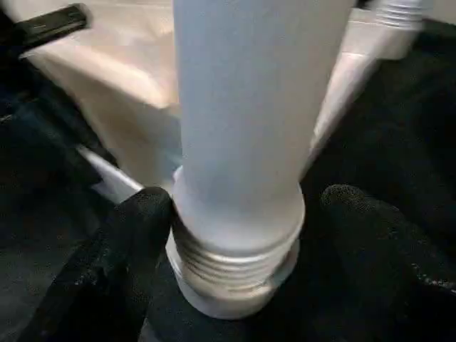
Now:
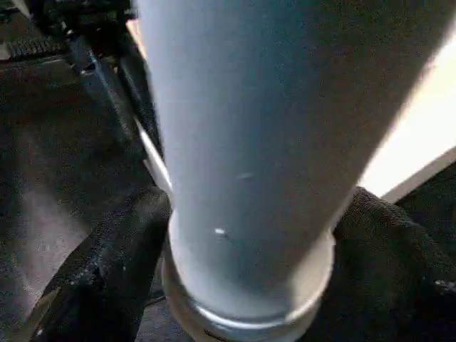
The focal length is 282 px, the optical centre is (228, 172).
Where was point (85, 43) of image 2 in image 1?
out of view
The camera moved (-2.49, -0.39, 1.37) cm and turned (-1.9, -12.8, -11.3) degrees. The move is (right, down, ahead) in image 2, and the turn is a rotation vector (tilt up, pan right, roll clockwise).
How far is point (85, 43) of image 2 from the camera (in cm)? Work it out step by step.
Match in image 1: out of view, so can't triangulate
Estimated depth: about 15.2 cm
